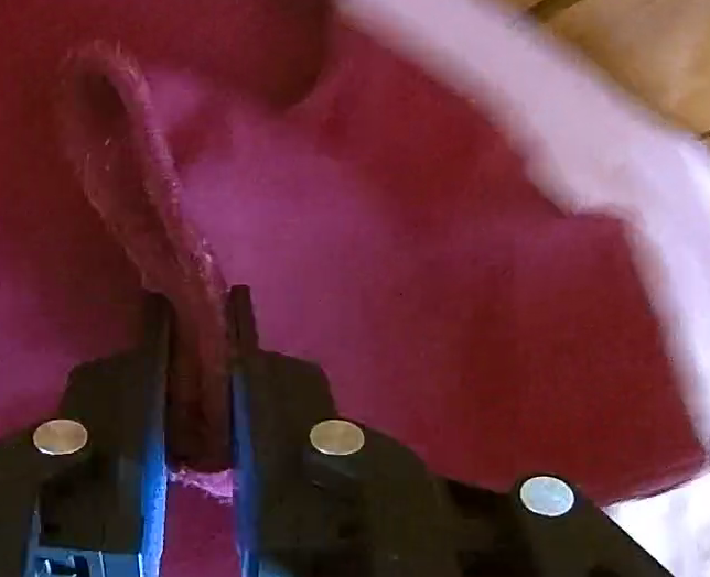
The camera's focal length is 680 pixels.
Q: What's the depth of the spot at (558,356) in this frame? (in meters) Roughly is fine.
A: 0.24
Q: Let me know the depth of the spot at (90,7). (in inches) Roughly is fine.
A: 6
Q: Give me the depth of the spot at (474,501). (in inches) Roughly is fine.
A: 3
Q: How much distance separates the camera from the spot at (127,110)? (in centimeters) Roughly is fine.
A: 14
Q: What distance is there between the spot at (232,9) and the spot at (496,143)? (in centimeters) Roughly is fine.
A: 12
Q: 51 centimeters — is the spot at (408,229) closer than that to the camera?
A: yes
